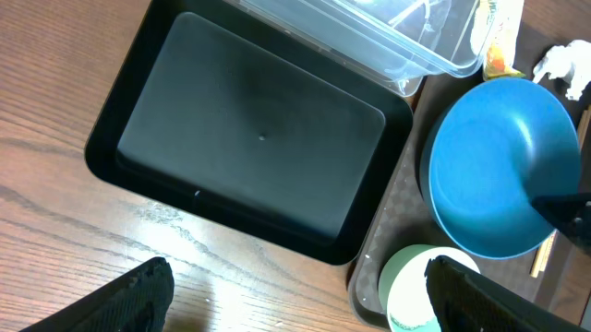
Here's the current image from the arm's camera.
- What left-right shift would put the TCP in line with the black tray at pixel (x=247, y=133)? A rough figure will do. Say it as you would aloud.
- Fifty-three millimetres to the left
- What's the depth to the black tray at pixel (x=247, y=133)? A rough figure will do. Say it as you would aloud.
- Three hundred fifteen millimetres
